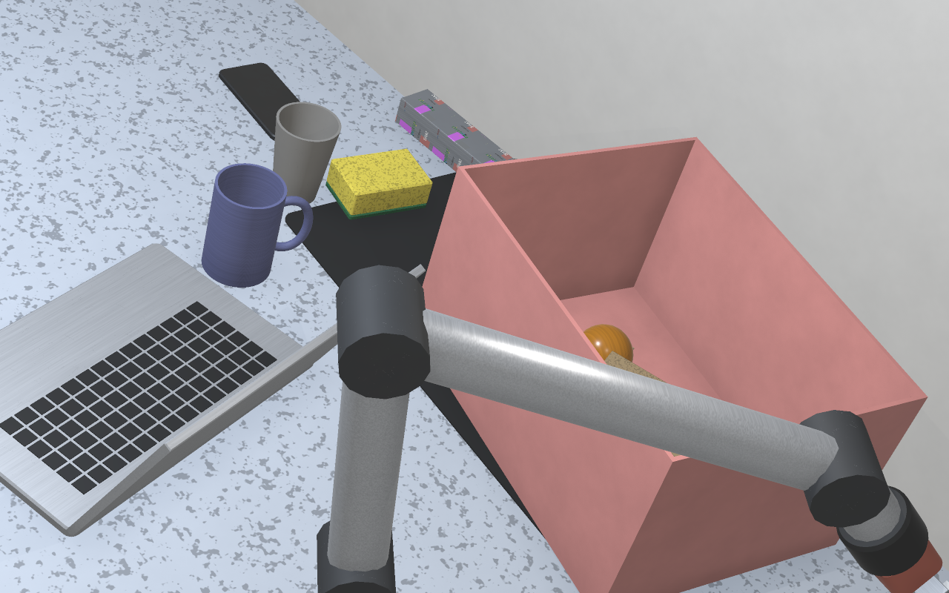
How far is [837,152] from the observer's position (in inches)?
76.96

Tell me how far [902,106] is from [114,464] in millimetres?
1036

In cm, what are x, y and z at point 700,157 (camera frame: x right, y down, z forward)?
(24.5, -15.0, 166.3)

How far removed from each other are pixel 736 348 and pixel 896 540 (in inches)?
17.67

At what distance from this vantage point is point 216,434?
147.9 cm

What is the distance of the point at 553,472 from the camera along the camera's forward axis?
1455mm

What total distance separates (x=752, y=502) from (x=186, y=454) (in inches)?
20.69

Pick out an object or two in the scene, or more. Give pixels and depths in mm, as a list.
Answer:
- laptop (131, 382): 1489 mm
- box (446, 132): 1885 mm

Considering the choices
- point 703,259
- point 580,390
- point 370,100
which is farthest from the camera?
point 370,100

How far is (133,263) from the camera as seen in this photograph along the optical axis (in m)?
1.62

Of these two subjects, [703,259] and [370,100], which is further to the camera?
[370,100]

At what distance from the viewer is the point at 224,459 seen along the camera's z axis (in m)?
1.46

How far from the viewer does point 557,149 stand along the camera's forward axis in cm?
232.2

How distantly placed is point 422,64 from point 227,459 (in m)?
1.16

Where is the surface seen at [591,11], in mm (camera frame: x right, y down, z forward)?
(166, -405, 2185)

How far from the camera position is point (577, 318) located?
1738 mm

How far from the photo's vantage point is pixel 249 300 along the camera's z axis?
1.64 metres

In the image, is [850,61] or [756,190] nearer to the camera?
[850,61]
